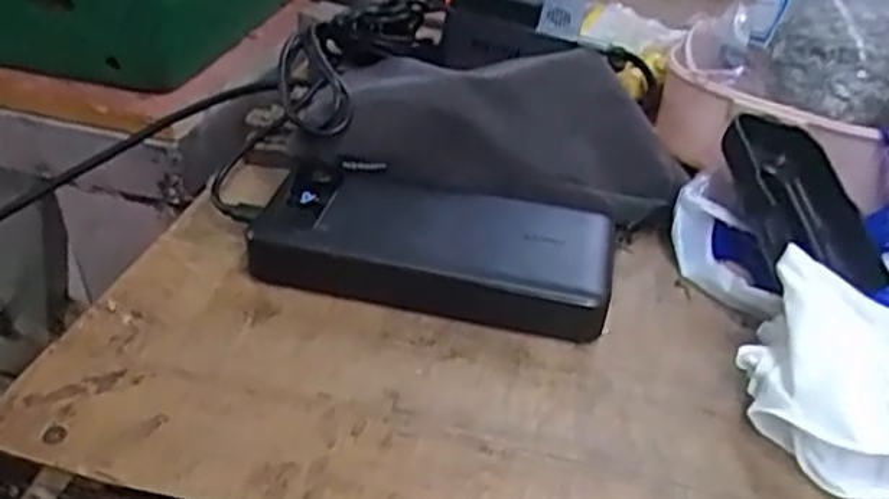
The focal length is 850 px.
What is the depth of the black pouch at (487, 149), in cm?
43.5
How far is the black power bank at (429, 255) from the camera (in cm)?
38.4
